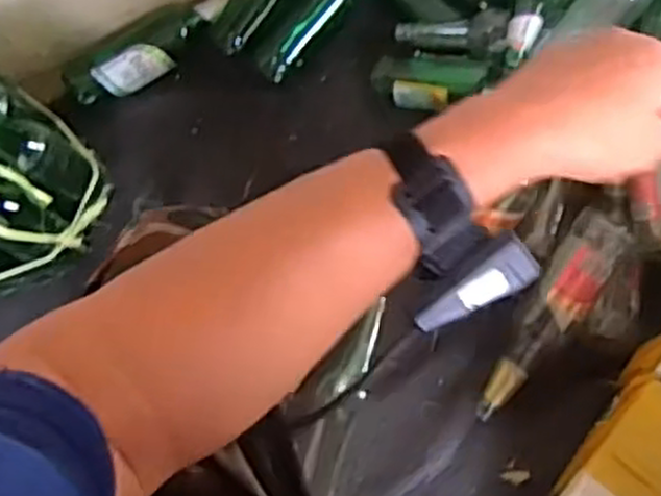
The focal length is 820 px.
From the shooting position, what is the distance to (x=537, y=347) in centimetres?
89.9

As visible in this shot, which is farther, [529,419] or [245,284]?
[529,419]

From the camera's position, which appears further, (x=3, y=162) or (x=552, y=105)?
(x=3, y=162)

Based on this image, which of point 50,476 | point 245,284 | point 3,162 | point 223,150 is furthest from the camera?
point 223,150

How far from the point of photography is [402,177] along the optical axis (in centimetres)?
39.8

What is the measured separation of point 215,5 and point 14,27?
0.241 meters

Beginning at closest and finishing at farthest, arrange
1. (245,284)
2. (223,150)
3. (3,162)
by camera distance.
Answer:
(245,284) < (3,162) < (223,150)

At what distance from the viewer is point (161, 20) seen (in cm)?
106.0

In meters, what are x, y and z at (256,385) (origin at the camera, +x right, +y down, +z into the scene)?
(-0.034, 0.065, 0.408)

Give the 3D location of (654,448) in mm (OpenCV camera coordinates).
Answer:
(272, 168, 680)

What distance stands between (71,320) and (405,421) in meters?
0.595

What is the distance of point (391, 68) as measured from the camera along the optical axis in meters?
1.000

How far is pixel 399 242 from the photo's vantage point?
0.416 metres

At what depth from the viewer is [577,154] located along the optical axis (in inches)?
16.27

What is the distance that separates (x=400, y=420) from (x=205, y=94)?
0.469m

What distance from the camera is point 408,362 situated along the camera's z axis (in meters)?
0.930

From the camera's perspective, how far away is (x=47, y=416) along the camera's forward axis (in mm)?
346

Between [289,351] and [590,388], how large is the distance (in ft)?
1.872

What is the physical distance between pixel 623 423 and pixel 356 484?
1.058ft

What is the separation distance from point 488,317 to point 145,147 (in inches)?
19.07

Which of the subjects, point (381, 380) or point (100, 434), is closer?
point (100, 434)

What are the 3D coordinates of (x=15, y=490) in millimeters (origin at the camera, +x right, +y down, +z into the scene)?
(-110, 84, 314)

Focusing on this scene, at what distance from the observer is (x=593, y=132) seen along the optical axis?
0.413 metres
